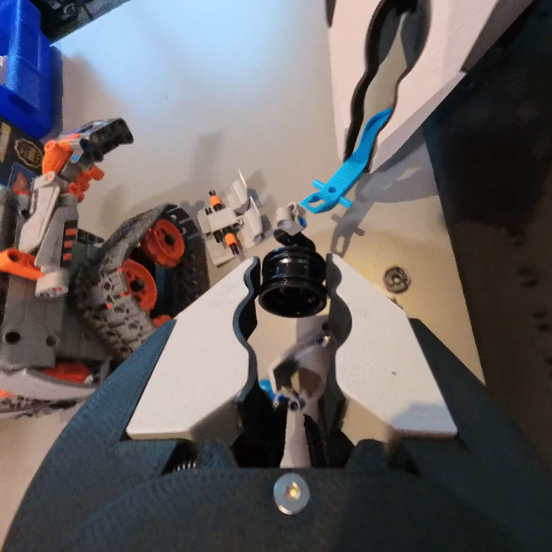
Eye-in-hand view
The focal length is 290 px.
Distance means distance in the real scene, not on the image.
How far do you reckon the point at x=158, y=397 is from the point at x=322, y=407? Answer in a sentence. It comes to 0.127 m.
Identify the one closer to the camera: the point at x=233, y=85 or the point at x=479, y=343. Answer in a sentence. I'd say the point at x=479, y=343.
Is distance camera to the point at x=158, y=397 smaller than 0.04 m? True or false? false
Please determine how far apart the point at x=479, y=343 and the point at x=303, y=341 are. Answer in a sentence. I get 0.099 m.
What is the range offset of the point at x=318, y=70 behind the point at x=303, y=341? Answer in a sentence. I'd say 0.067 m.
How far do you reckon the point at x=233, y=85 is from the point at x=318, y=70? Tell me briefly. About 0.085 m apart.
I want to know how far the point at x=322, y=407 is from the camera. Answer in a sentence. It's about 0.172 m away.
